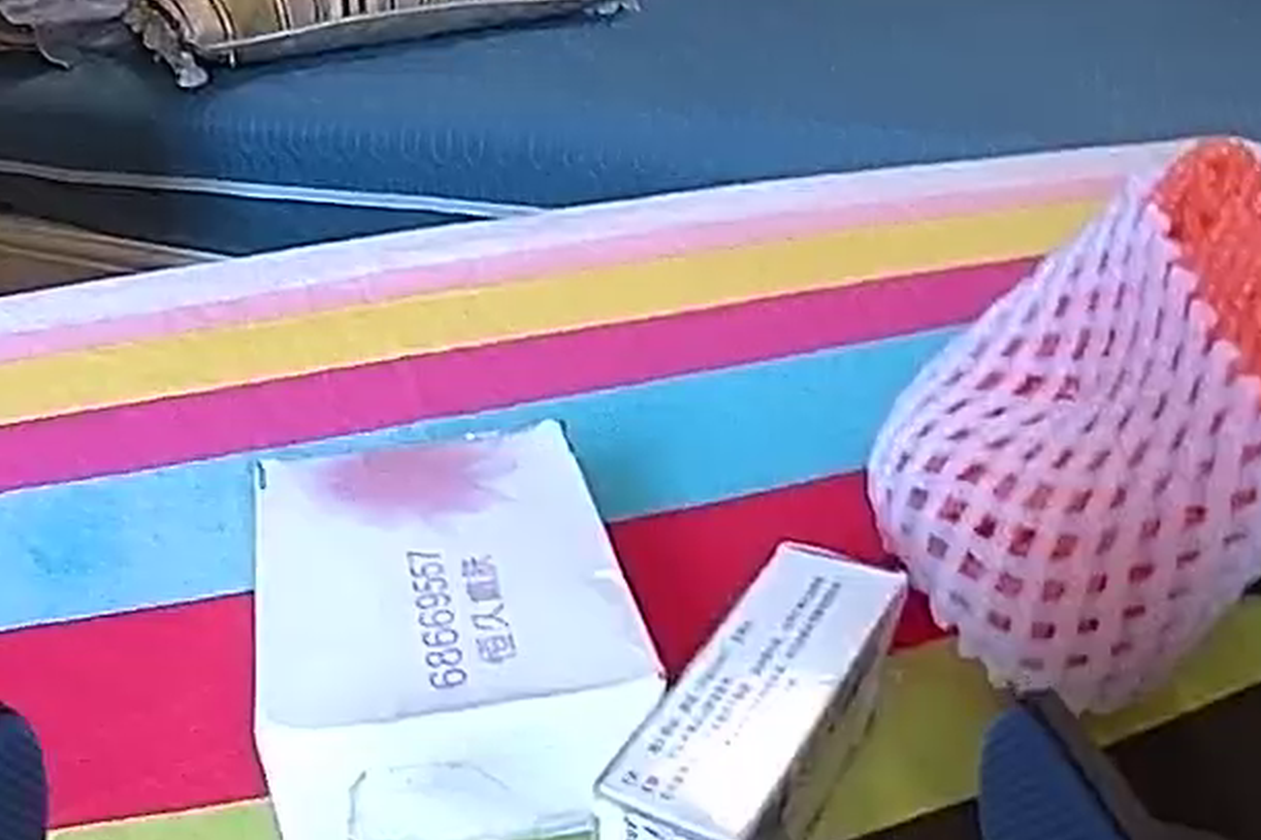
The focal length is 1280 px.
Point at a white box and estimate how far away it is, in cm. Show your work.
Position in the image: (457, 659)
Edges: (256, 671), (640, 617)
Size in pixels = sqrt((640 - 256)**2 + (671 - 617)**2) = 388 px
True size ~ 6.6 cm
Distance = focal length * true size / size in pixels = 1280 * 6.6 / 388 = 21.8 cm
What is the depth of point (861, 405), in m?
0.348
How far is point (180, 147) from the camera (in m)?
1.357
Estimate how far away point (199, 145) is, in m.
1.345
